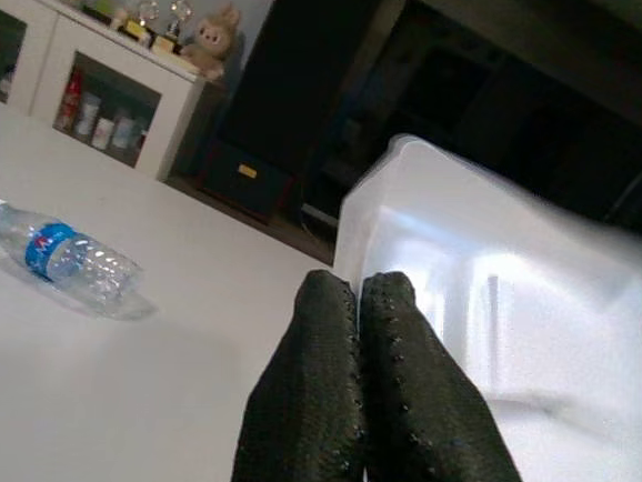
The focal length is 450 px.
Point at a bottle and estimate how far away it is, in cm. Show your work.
Position in the image: (82, 267)
Opposite edges: (40, 275), (68, 225)
Span in the image = √((68 − 40)² + (275 − 225)²) = 57 px
True span ≈ 4.9 cm
Depth = focal length × true span / span in the image = 450 × 4.9 / 57 = 38.7 cm
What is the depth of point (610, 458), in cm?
12.0
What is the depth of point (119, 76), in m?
1.132
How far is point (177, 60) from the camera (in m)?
1.187
